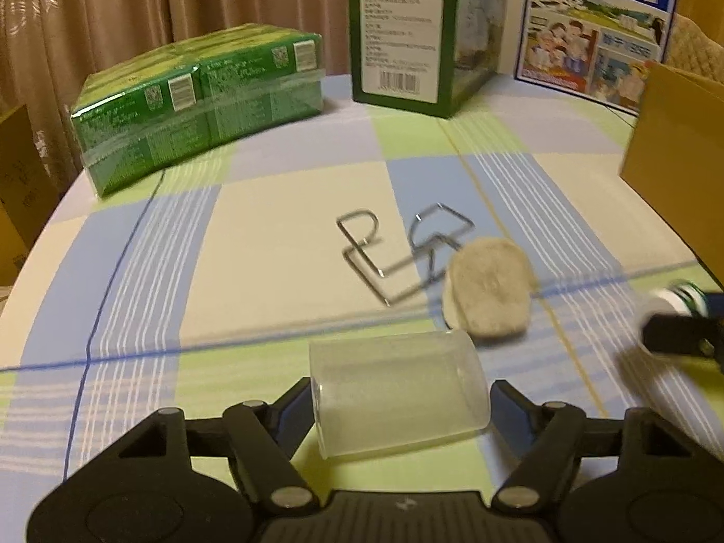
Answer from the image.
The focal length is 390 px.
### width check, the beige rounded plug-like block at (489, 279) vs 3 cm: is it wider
Yes

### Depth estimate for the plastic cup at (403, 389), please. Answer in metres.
0.152 m

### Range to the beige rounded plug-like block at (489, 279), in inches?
7.7 in

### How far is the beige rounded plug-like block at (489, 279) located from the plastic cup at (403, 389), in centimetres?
7.7 cm

